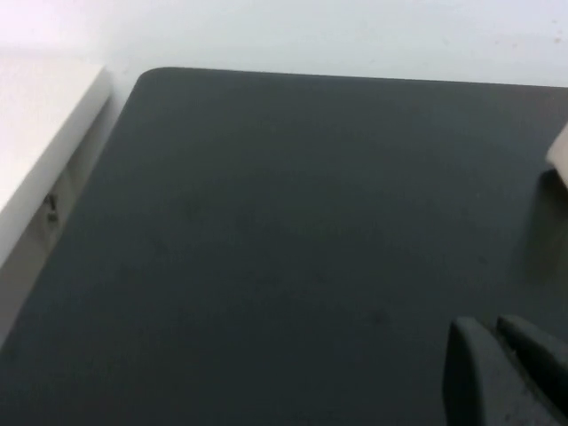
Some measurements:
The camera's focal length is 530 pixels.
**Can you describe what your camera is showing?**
I see a mostly bare, dark tabletop against a white wall, with a white surface to the left, part of a pale object at the right edge, and dark gripper fingers in the lower right corner.

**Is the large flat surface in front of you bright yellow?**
No, the large flat surface is dark, close to black.

**Depth comparison between the spot at (226,205) and the point seen at (44,133): which is farther?**
the point seen at (44,133)

**What's the depth to the spot at (29,340)?**
approximately 11.8 in

